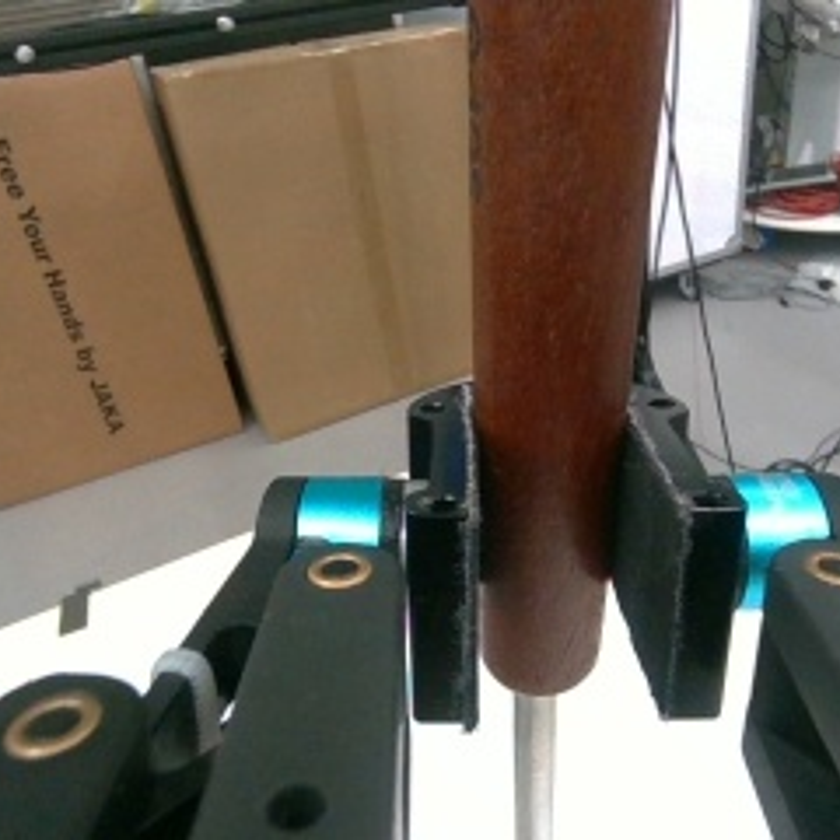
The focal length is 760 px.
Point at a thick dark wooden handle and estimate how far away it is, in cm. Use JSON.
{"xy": [565, 334], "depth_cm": 8.5}
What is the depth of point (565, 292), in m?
0.08
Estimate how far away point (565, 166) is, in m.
0.08
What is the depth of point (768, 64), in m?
2.69
